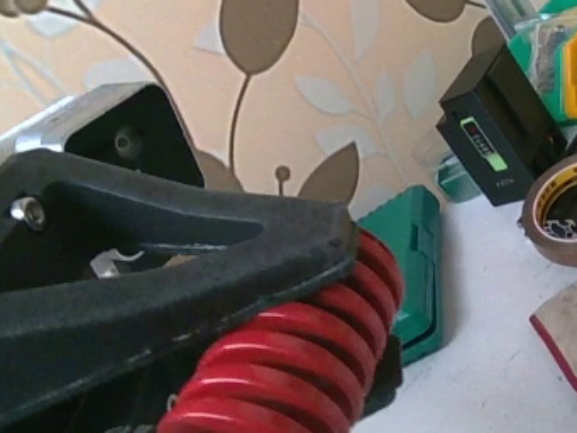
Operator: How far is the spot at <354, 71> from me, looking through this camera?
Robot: Approx. 72.8 centimetres.
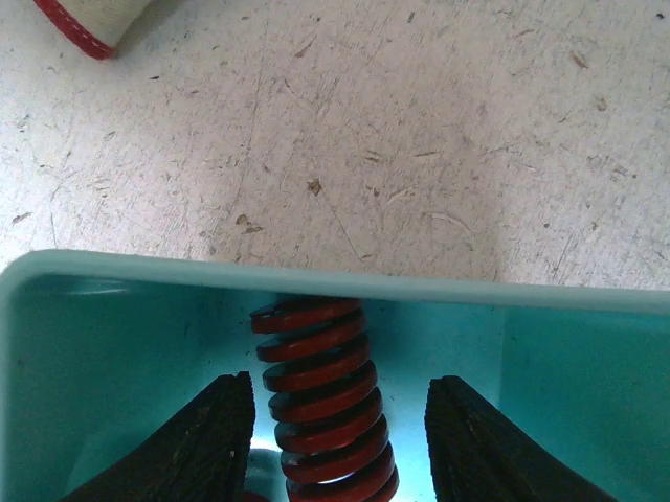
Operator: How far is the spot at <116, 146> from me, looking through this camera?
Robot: Approx. 12.4 centimetres.
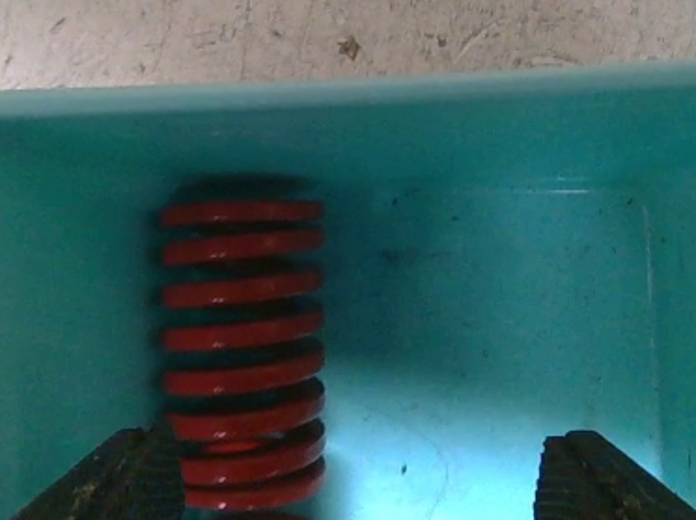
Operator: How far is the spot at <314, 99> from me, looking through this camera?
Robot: Approx. 7.9 centimetres.
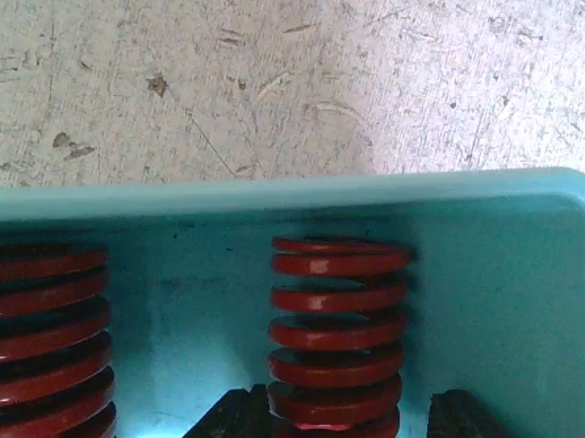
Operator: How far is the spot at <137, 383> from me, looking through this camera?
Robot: Approx. 12.2 centimetres.
